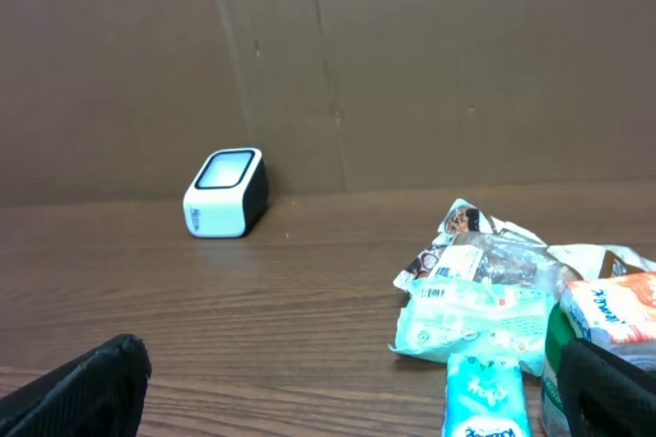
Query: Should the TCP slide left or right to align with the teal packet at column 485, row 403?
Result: right
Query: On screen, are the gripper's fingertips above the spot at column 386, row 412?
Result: yes
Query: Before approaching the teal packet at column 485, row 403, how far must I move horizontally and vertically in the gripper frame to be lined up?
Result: right: 0.077 metres, then down: 0.147 metres
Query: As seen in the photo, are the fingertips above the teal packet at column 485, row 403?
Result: yes
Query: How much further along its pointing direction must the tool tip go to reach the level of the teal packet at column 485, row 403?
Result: 0.111 metres
